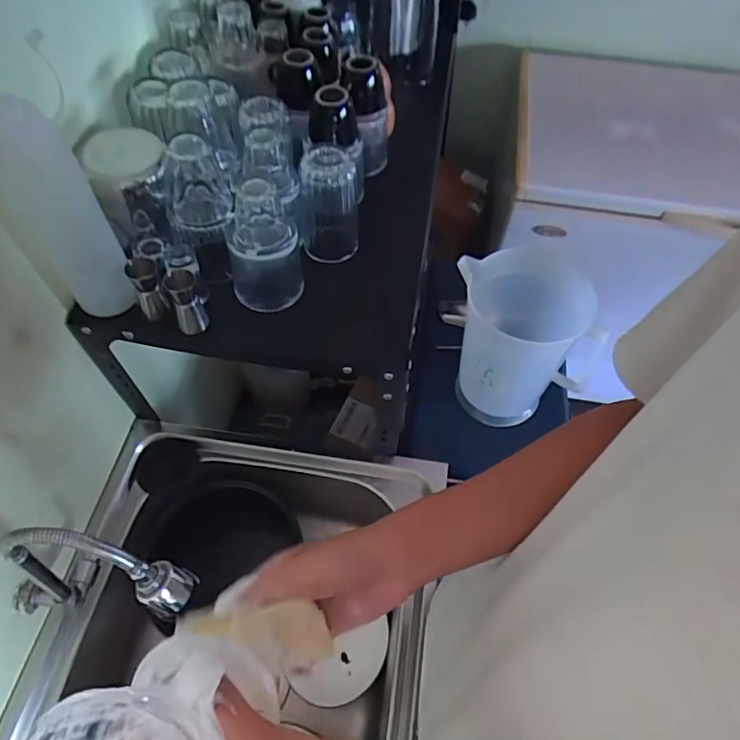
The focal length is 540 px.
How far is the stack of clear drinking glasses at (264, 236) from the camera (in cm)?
60.8
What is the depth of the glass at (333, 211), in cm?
67.2
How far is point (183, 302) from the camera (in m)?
0.589
